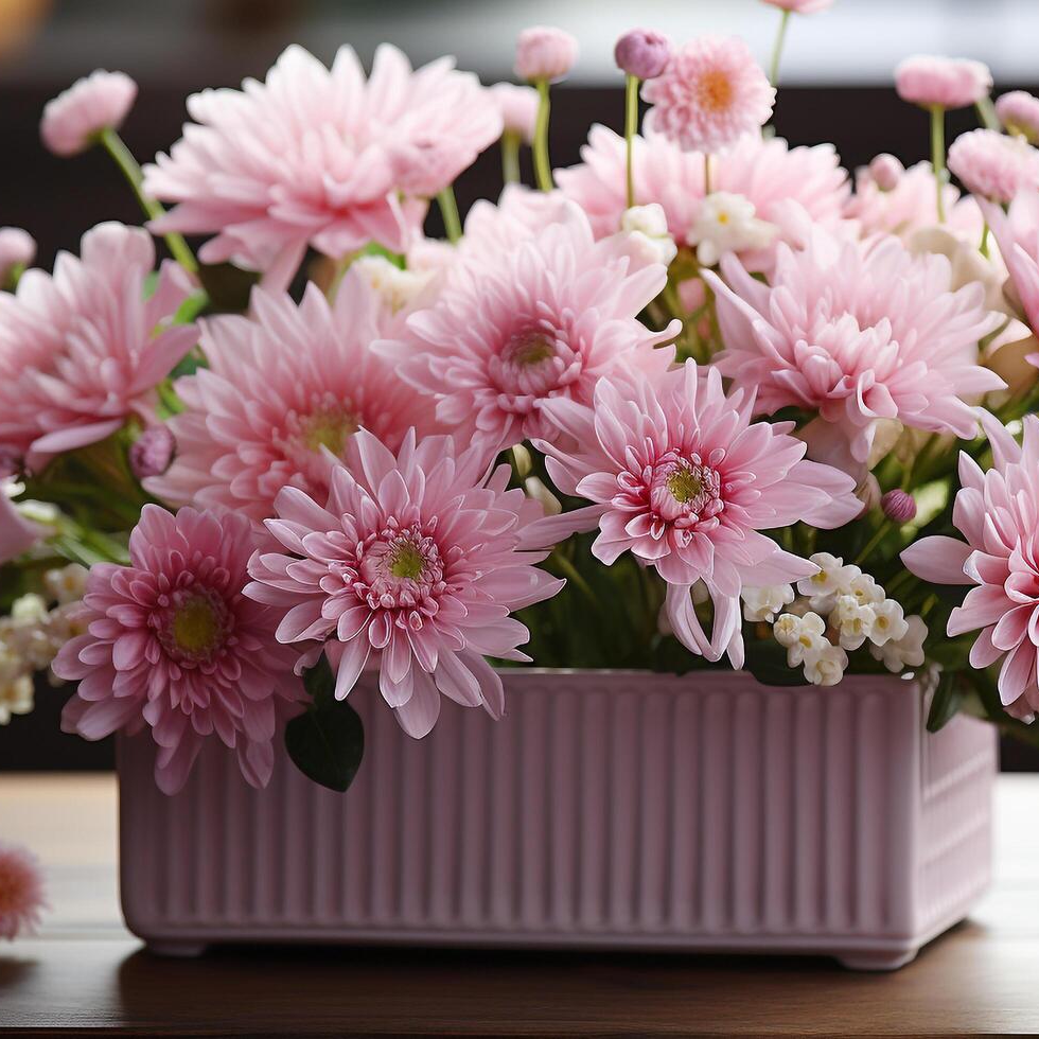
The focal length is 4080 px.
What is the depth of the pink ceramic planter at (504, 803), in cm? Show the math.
Edges: (117, 808), (995, 825)
True size: about 27.6 cm
Size in the image = sqrt((995 - 117)^2 + (825 - 808)^2) = 878 px
Depth = focal length * true size / size in the image = 4080 * 27.6 / 878 = 128.3 cm
